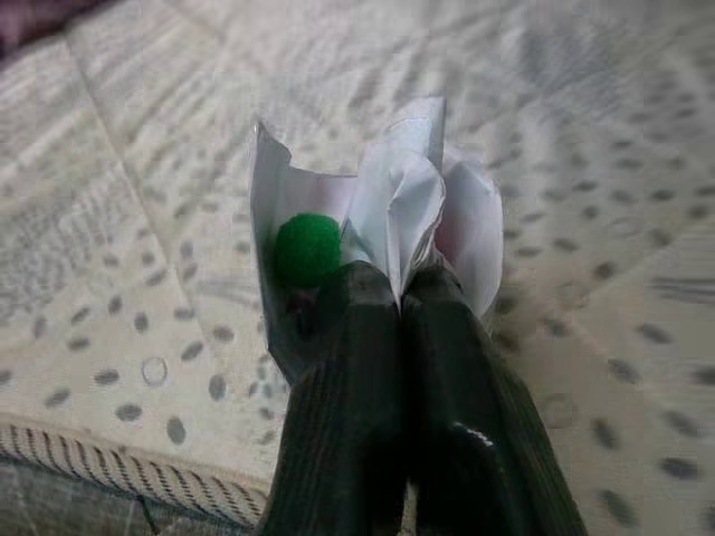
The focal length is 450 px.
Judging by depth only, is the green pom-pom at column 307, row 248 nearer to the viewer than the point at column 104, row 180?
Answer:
Yes
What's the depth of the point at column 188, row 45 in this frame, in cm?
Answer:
36.2 cm
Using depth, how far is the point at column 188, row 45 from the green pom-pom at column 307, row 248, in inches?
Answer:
13.2 in
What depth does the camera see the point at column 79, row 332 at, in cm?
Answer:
17.6 cm
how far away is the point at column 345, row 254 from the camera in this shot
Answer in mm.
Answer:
108 mm
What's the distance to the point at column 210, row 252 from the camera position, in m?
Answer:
0.195 m
